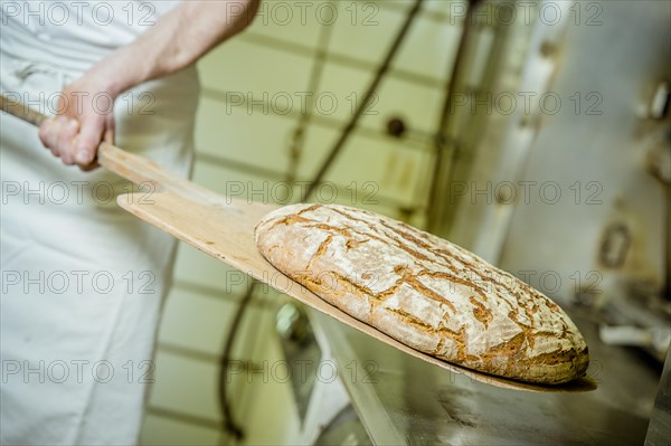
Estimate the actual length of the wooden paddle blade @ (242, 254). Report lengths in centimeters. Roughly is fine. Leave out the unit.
55
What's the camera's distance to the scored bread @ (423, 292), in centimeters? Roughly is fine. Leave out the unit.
107
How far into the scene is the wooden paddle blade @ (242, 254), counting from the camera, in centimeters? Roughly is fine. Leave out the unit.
111
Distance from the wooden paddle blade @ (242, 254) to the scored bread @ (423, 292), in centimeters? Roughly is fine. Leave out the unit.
20
